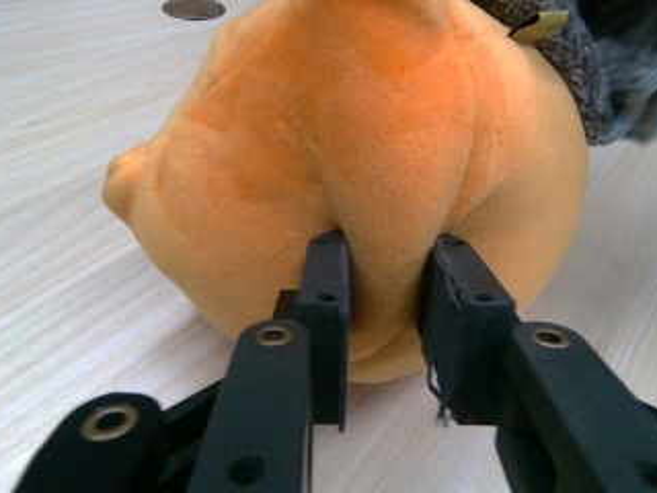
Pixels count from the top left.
Quick one: depth of the orange plush toy at (364, 132)?
Options: 10.2 centimeters | 14.7 centimeters
-> 10.2 centimeters
Quick one: depth of the surface at (40, 109)?
Options: 36.9 centimeters | 17.6 centimeters | 25.4 centimeters
-> 25.4 centimeters
Quick one: depth of the small tan label at (536, 25)?
Options: 19.0 centimeters | 27.5 centimeters | 13.1 centimeters
-> 13.1 centimeters
Quick one: depth of the surface at (290, 222)?
Options: 20.9 centimeters | 43.8 centimeters | 10.0 centimeters | 91.8 centimeters
-> 10.0 centimeters
Quick one: depth of the surface at (208, 111)?
Options: 2.5 centimeters | 5.1 centimeters | 10.3 centimeters
-> 10.3 centimeters
Quick one: depth of the surface at (627, 259)?
Options: 35.8 centimeters | 21.7 centimeters | 58.9 centimeters
-> 21.7 centimeters
Estimate depth: the surface at (376, 333).
Options: 10.0 centimeters | 4.6 centimeters
-> 10.0 centimeters
